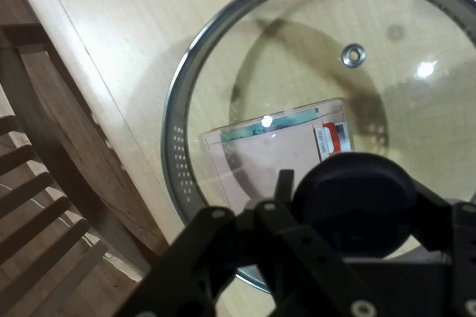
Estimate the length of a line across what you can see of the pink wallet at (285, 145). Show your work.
Real span ≈ 11.3 cm
Endpoints: (216, 175), (345, 120)
Apparent span = √((345 − 216)² + (175 − 120)²) = 140 px
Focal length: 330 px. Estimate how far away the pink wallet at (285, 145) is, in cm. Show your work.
Depth = focal length × real span / apparent span = 330 × 11.3 / 140 = 26.6 cm
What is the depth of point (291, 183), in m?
0.145
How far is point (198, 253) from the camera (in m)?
0.096
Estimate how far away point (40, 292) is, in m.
0.476
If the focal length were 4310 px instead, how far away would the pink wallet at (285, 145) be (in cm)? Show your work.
Depth = focal length × real span / apparent span = 4310 × 11.3 / 140 = 347.9 cm
